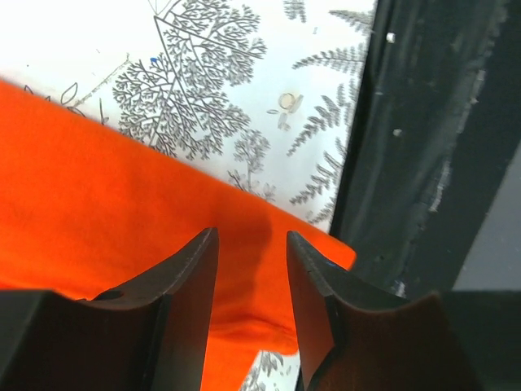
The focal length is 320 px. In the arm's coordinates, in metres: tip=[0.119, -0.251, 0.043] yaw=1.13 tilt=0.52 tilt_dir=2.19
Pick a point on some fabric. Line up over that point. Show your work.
Fabric: pixel (98, 207)
Where the gripper would land: (241, 217)
Error right in the image ~ -0.065 m
Error up in the image ~ 0.017 m
Image right, in the arm's axes = (cos(yaw), sin(yaw)) = (cos(1.13), sin(1.13)) = (0.427, 0.904)
Image up, in the arm's axes = (-sin(yaw), cos(yaw)) = (-0.904, 0.427)
Move = error right * image right + error up * image up = -0.065 * (0.427, 0.904) + 0.017 * (-0.904, 0.427) = (-0.043, -0.052) m
Target = tip + move = (0.119, -0.251) + (-0.043, -0.052) = (0.076, -0.303) m
Distance to move = sqrt((-0.043)**2 + (-0.052)**2) = 0.067 m
Lined up before the move (within 0.02 m)? 0.067 >= 0.02, so no
